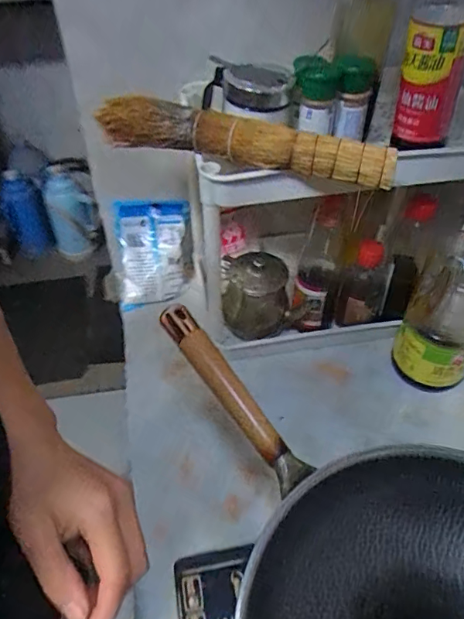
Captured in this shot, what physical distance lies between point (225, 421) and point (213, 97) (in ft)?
1.293

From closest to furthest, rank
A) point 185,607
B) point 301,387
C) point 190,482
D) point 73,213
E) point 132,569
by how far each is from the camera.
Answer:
point 132,569 → point 185,607 → point 190,482 → point 301,387 → point 73,213

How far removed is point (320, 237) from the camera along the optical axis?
73.6 centimetres

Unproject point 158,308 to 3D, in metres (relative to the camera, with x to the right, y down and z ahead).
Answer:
(-0.115, -0.002, 0.763)

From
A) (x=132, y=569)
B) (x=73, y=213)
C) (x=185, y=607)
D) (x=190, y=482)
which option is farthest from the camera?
(x=73, y=213)

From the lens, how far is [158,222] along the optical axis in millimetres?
740

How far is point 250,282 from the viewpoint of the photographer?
0.654m

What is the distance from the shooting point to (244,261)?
0.672 metres

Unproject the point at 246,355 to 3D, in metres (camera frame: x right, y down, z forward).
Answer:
(0.020, 0.065, 0.686)

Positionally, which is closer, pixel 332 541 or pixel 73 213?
pixel 332 541

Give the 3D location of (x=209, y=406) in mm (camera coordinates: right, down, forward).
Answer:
(-31, 130, 652)

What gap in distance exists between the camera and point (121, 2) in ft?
1.932

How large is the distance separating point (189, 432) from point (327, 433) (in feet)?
0.602

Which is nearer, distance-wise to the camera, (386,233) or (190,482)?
(190,482)

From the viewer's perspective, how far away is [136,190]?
0.726m

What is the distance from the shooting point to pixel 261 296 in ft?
2.125

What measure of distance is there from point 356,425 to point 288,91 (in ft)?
1.391

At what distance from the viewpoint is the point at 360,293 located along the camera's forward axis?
67.4 centimetres

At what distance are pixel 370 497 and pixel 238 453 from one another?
0.184 metres

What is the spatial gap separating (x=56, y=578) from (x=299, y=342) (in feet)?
1.589

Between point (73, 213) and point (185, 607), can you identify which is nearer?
point (185, 607)

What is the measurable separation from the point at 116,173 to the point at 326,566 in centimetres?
57.5

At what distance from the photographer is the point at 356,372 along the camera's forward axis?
2.285 ft
